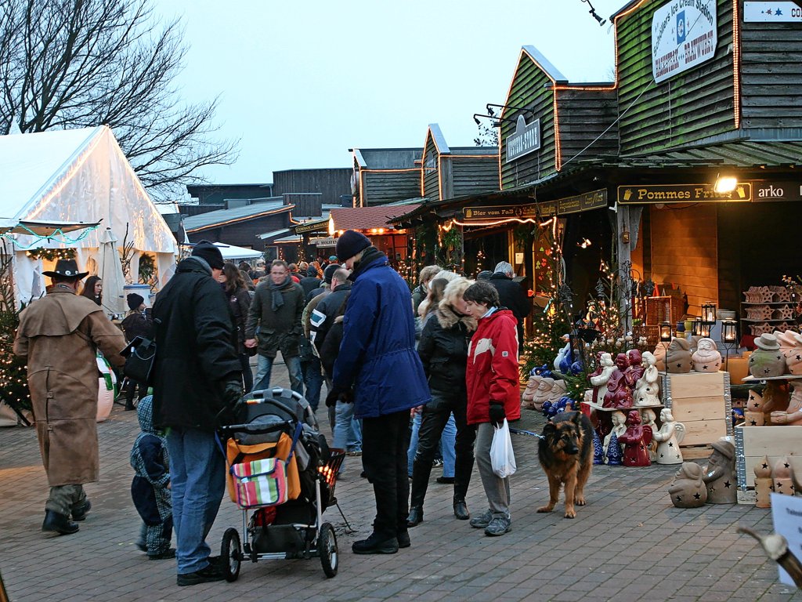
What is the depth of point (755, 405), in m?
7.684
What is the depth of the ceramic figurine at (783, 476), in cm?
626.6
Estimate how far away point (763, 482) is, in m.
6.387
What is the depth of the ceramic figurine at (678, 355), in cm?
828.1
